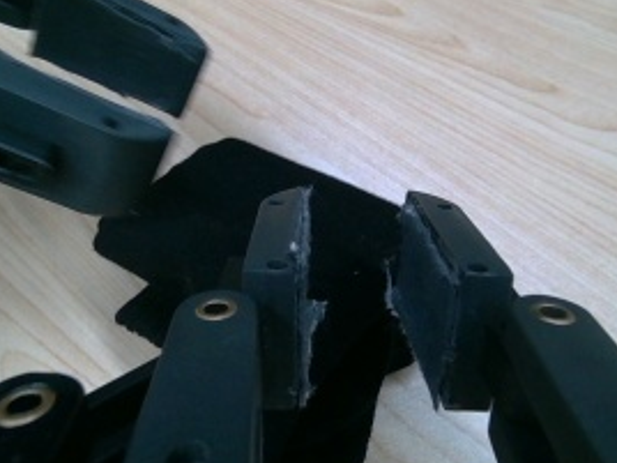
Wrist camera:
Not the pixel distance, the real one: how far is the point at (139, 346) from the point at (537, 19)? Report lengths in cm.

Best guess: 22.9 cm.

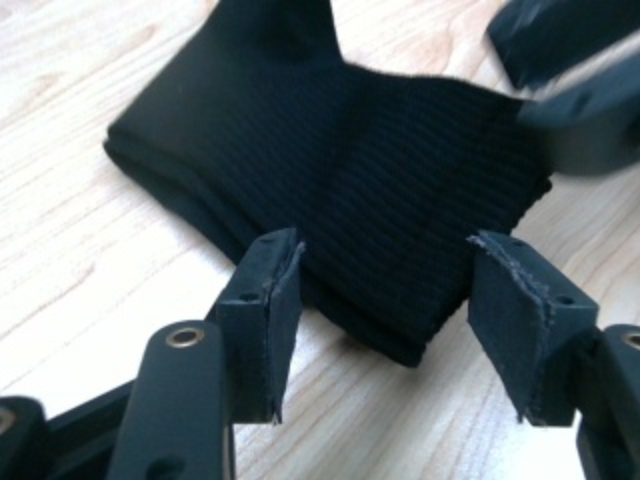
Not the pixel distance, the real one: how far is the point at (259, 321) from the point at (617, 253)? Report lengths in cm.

Best guess: 13.0 cm.

